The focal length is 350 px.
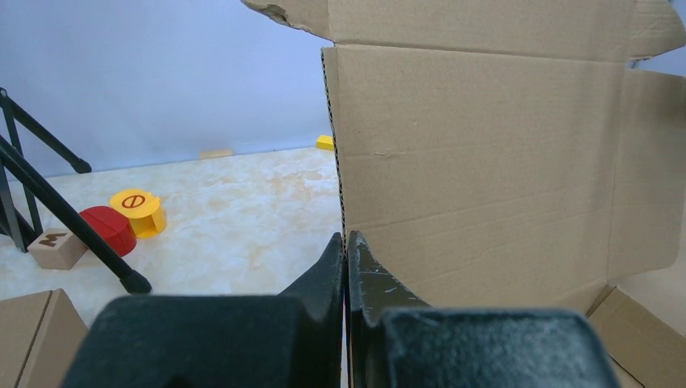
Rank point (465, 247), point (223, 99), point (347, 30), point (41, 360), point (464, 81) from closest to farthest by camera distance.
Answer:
point (347, 30)
point (464, 81)
point (465, 247)
point (41, 360)
point (223, 99)

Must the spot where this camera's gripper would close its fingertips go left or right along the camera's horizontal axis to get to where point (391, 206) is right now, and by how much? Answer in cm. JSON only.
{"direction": "right", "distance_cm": 2.2}

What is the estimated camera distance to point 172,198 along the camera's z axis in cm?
45.6

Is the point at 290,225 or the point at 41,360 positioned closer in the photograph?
the point at 41,360

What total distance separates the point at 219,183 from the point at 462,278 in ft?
1.241

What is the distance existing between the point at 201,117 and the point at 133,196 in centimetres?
17.4

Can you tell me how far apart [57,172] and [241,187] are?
0.888 feet

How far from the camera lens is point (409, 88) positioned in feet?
0.582

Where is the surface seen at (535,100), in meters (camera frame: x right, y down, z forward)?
(0.108, -0.054, 0.201)

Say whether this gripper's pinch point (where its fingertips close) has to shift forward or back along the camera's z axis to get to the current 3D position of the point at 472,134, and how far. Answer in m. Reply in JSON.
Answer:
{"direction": "forward", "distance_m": 0.042}

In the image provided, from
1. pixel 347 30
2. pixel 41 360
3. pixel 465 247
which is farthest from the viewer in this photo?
pixel 41 360

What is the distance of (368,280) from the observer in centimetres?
9.1

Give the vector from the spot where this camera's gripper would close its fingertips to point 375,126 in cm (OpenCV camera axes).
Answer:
(1.3, -5.3, 2.5)

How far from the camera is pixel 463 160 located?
7.57 inches

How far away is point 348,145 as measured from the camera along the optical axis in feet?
0.556

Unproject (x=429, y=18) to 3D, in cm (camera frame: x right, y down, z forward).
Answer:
(4.0, -8.8, 17.4)

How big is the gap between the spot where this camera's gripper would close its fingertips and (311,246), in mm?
258

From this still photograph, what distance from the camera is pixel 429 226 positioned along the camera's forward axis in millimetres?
193

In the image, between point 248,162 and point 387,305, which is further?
point 248,162

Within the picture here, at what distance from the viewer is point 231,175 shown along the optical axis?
19.92 inches

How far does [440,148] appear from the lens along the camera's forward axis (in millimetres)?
187

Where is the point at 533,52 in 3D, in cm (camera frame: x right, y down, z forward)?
(10.3, -7.9, 19.2)

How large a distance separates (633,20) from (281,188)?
395mm

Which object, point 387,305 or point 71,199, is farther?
point 71,199

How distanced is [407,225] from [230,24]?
41.7cm

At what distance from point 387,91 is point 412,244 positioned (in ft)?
0.269

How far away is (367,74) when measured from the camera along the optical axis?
169mm
